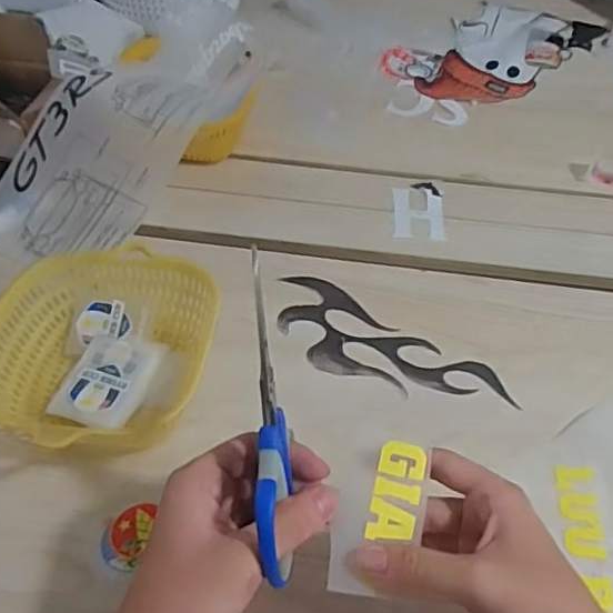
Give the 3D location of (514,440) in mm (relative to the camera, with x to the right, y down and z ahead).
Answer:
(168, 108, 510)

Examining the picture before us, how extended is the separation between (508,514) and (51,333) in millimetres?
396

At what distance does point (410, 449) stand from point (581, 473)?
0.183 m

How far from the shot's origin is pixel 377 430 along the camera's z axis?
20.23 inches

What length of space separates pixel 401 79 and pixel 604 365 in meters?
0.502

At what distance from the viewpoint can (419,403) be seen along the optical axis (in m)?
0.531

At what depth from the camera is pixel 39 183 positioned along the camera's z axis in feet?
2.198

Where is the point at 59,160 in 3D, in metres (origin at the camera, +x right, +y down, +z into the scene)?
(-0.247, -0.146, 0.672)

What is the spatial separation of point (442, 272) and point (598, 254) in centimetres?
16.7

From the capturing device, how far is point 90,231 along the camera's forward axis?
658 mm

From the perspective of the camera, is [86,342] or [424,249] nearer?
[86,342]

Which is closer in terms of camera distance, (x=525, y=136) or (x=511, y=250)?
(x=511, y=250)

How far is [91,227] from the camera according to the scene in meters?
0.659

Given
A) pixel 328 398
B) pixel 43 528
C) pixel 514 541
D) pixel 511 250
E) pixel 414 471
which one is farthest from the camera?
pixel 511 250

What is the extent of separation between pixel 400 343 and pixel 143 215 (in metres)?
0.288

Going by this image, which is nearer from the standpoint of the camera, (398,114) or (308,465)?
(308,465)

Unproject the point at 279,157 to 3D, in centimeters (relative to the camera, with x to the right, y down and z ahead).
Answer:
(-3.1, -17.2, 75.5)

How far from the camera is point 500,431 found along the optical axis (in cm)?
51.5

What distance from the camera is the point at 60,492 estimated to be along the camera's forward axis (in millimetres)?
489

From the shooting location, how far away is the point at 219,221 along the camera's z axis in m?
0.670

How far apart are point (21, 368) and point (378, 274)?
1.066ft

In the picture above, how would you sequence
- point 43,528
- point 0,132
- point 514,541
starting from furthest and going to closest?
point 0,132
point 43,528
point 514,541

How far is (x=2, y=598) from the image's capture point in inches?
17.48
